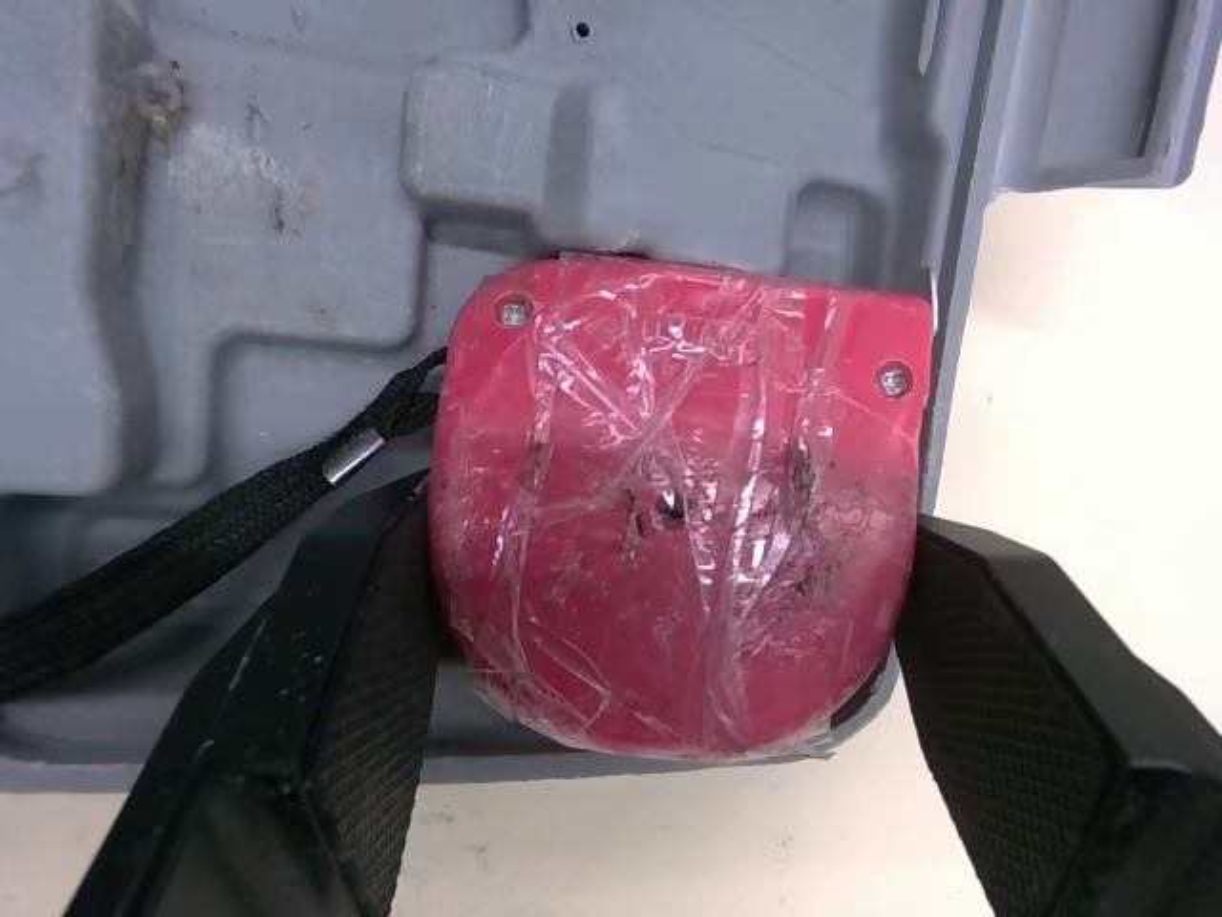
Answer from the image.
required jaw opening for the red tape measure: 6 centimetres
